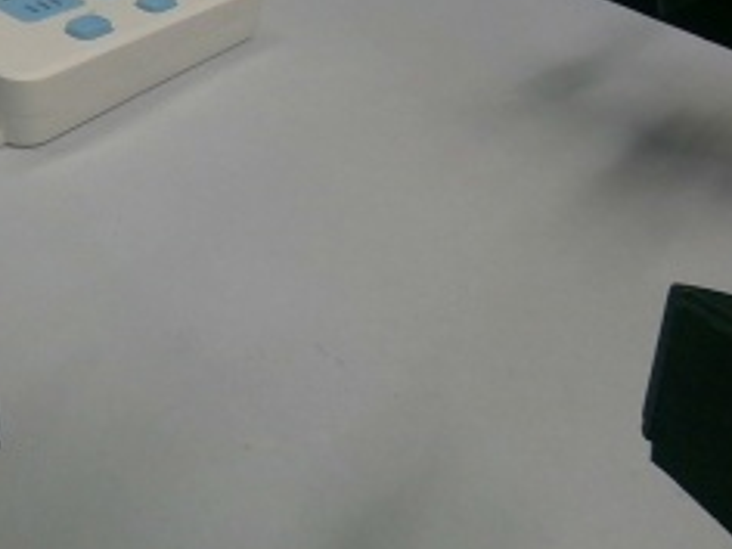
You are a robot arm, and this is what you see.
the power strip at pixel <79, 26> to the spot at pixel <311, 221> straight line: 117 millimeters.
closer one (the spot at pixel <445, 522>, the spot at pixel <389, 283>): The spot at pixel <445, 522>.
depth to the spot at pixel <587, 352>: 246 millimeters.
